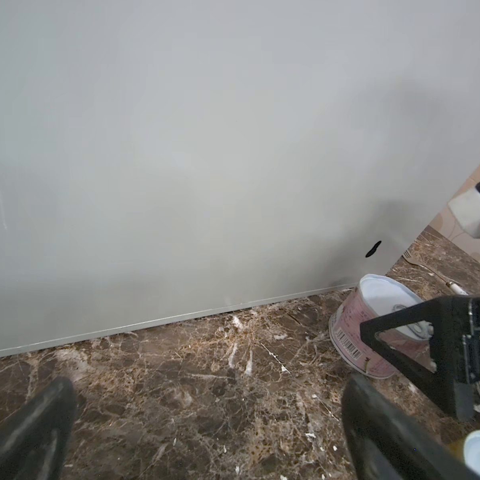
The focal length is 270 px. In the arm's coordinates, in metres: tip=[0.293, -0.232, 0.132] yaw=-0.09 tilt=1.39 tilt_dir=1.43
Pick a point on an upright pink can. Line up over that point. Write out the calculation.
Upright pink can: pixel (345, 320)
Going straight down, the gripper lands: below the image
Gap right in the image ~ 0.173 m
Gap up in the image ~ 0.125 m
Image right, in the arm's axes = (cos(yaw), sin(yaw)) = (cos(-0.09), sin(-0.09)) = (0.996, -0.090)
Image up, in the arm's axes = (-sin(yaw), cos(yaw)) = (0.090, 0.996)
Move = gap right * image right + gap up * image up = 0.173 * (0.996, -0.090) + 0.125 * (0.090, 0.996) = (0.184, 0.109) m
Goal = tip + move = (0.293, -0.232) + (0.184, 0.109) = (0.477, -0.123) m
Length of the move = sqrt(0.184**2 + 0.109**2) = 0.214 m
Lined up to begin with (within 0.02 m)? 0.214 >= 0.02, so no
